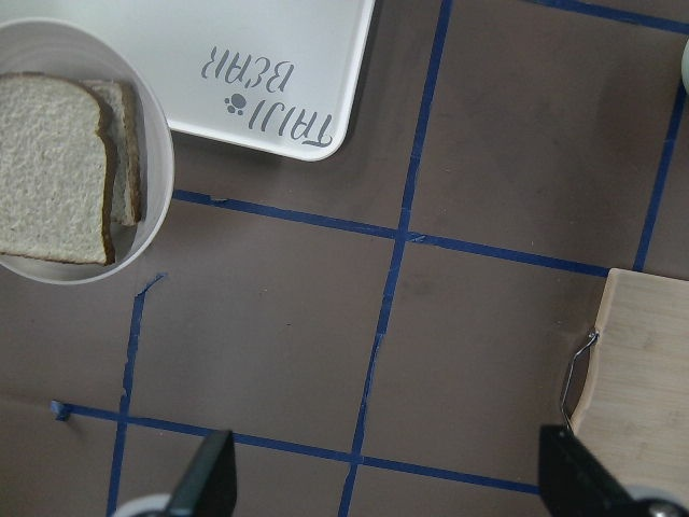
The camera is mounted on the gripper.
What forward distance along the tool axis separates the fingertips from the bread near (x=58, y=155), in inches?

7.6 in ahead.

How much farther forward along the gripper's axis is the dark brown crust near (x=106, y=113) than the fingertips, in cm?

Around 19.7 cm forward.

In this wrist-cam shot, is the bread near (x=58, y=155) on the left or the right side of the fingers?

I'm going with left.

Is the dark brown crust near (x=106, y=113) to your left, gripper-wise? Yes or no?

Yes.

